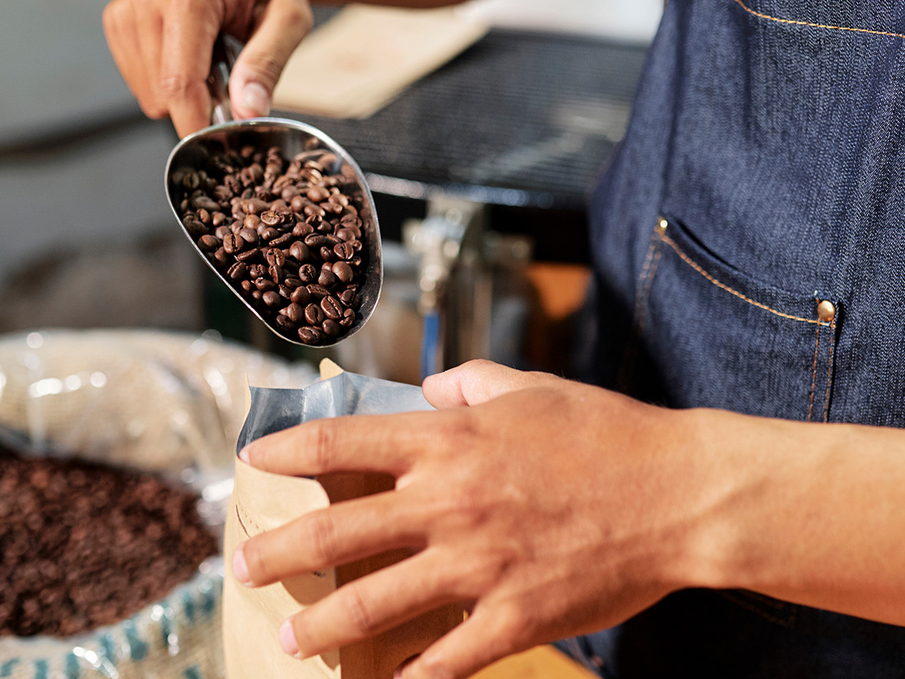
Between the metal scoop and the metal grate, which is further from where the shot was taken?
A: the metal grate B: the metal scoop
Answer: A
